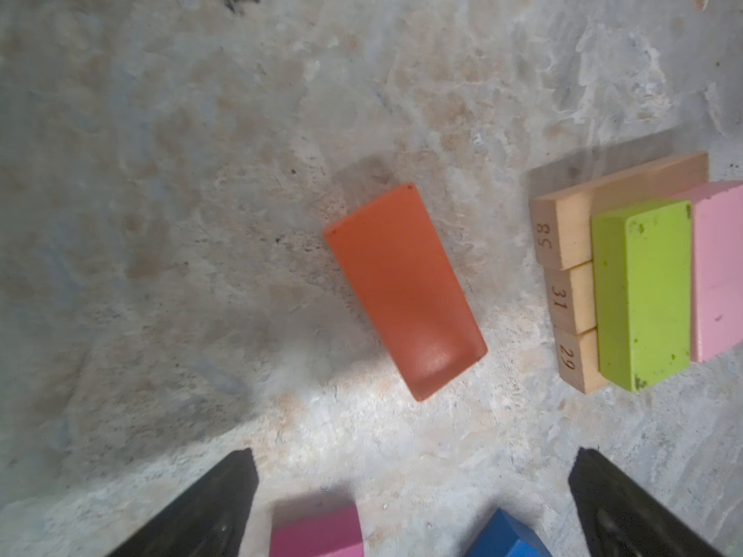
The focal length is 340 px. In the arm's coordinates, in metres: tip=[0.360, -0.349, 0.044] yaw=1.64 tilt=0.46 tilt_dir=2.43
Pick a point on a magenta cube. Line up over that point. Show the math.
Magenta cube: pixel (321, 536)
Where the gripper would land: (381, 408)
Gap right in the picture ≈ -0.023 m
Gap up in the picture ≈ -0.034 m
Picture right, in the arm's axes = (cos(yaw), sin(yaw)) = (cos(1.64), sin(1.64)) = (-0.069, 0.998)
Picture up, in the arm's axes = (-sin(yaw), cos(yaw)) = (-0.998, -0.069)
Move = gap right · picture right + gap up · picture up = -0.023 · (-0.069, 0.998) + (-0.034) · (-0.998, -0.069) = (0.036, -0.021) m
New position = tip + move = (0.360, -0.349) + (0.036, -0.021) = (0.396, -0.370) m
Distance to move = √(0.036² + (-0.021)²) = 0.042 m
Lined up before the move (within 0.02 m)? 0.042 ≥ 0.02, so no
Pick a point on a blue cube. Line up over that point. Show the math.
Blue cube: pixel (507, 538)
Where the gripper would land: (381, 408)
Gap right in the picture ≈ 0.050 m
Gap up in the picture ≈ -0.057 m
Picture right, in the arm's axes = (cos(yaw), sin(yaw)) = (cos(1.64), sin(1.64)) = (-0.069, 0.998)
Picture up, in the arm's axes = (-sin(yaw), cos(yaw)) = (-0.998, -0.069)
Move = gap right · picture right + gap up · picture up = 0.050 · (-0.069, 0.998) + (-0.057) · (-0.998, -0.069) = (0.053, 0.054) m
New position = tip + move = (0.360, -0.349) + (0.053, 0.054) = (0.413, -0.295) m
Distance to move = √(0.053² + 0.054²) = 0.076 m
Lined up before the move (within 0.02 m)? 0.076 ≥ 0.02, so no
